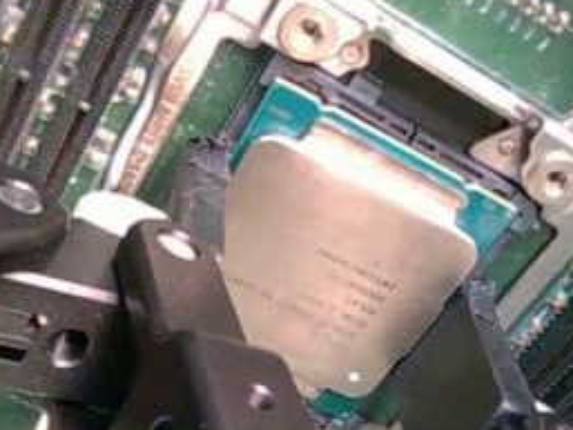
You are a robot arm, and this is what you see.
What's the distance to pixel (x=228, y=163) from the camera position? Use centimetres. Pixel (x=228, y=163) sits about 14.3 centimetres away.
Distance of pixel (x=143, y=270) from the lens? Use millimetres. About 101 millimetres from the camera.
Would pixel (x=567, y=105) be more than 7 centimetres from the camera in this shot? Yep.
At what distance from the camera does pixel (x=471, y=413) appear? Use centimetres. Looks like 12.6 centimetres.
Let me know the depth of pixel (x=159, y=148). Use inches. Roughly 5.7 inches from the viewpoint.
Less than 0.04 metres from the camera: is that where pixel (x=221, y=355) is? Nope.
